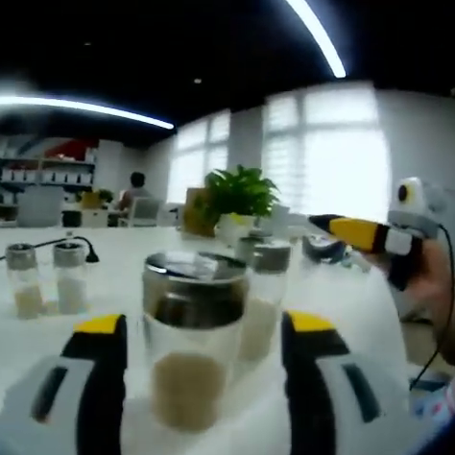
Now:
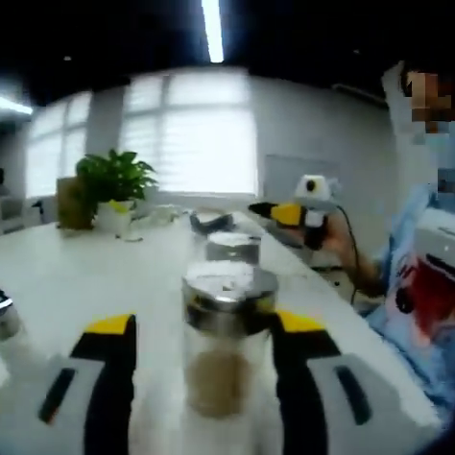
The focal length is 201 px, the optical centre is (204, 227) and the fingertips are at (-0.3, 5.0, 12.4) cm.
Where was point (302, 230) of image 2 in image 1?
[388, 261]
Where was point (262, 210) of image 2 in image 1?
[323, 223]
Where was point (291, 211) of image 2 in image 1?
[366, 228]
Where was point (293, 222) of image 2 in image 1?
[368, 244]
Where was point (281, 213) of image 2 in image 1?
[350, 230]
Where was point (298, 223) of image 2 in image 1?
[372, 245]
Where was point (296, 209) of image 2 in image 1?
[372, 225]
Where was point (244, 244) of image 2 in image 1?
[274, 247]
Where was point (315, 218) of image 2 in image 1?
[401, 240]
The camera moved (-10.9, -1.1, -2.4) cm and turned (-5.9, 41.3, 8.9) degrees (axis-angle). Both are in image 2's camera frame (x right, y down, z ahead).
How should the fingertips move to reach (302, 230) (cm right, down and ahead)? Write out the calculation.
In image 1: (388, 261)
Lens distortion: too large to triangulate
Depth by eye ~ 31.9 cm
Right of the camera ~ 17.0 cm
Down from the camera ~ 0.7 cm
From the fingertips = (right, down, depth) - fingertips = (17.0, 0.7, 31.9) - (-0.3, 5.0, 12.4) = (17.3, -4.3, 19.5) cm
Between the fingers? no
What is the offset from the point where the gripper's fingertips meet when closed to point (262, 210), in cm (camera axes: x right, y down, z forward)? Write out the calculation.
In image 1: (323, 223)
Lens distortion: too large to triangulate
Depth by eye ~ 29.0 cm
Right of the camera ~ 8.6 cm
Down from the camera ~ -2.4 cm
From the fingertips = (right, down, depth) - fingertips = (8.6, -2.4, 29.0) - (-0.3, 5.0, 12.4) = (8.9, -7.4, 16.6) cm
Between the fingers? no
